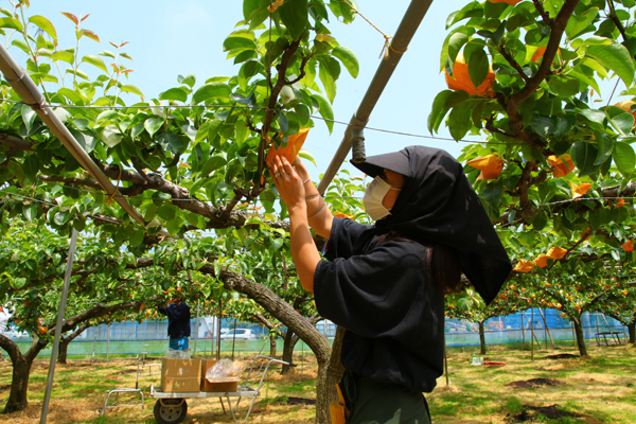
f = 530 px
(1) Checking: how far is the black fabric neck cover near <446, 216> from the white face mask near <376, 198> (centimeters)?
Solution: About 21.5 centimeters
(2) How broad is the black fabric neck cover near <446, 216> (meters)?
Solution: About 0.365 meters
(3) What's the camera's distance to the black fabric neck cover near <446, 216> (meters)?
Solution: About 1.502 meters
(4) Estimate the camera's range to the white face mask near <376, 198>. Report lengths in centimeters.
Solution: About 158.8 centimeters
